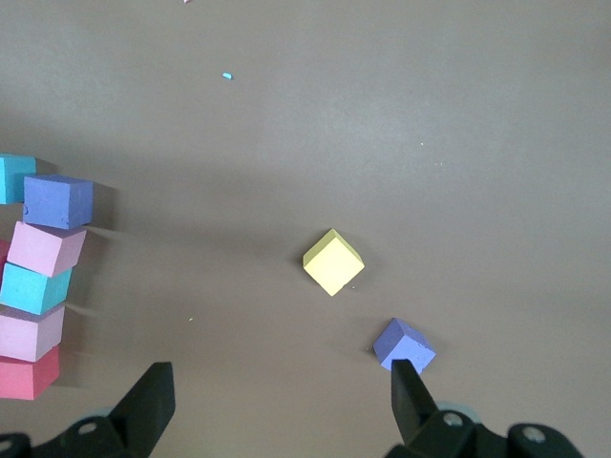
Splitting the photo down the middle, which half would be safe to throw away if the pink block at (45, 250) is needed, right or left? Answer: right
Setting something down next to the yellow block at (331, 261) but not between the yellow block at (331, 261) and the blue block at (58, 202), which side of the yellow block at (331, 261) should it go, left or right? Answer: right
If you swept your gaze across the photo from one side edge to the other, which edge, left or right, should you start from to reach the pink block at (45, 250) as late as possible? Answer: right
